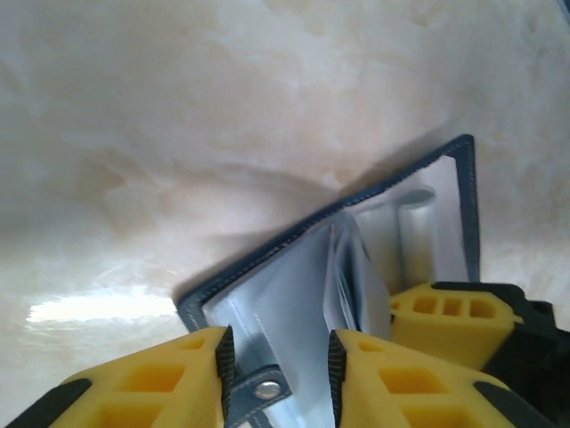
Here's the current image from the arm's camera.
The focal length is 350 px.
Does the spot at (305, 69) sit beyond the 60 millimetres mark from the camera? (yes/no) Yes.
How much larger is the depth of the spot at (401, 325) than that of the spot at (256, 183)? Roughly 22 millimetres.
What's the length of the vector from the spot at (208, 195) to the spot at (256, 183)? Roughly 20 millimetres.
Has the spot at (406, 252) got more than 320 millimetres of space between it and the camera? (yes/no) No.
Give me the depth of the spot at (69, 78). Roughly 99 millimetres.
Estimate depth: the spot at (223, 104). Roughly 122 millimetres.
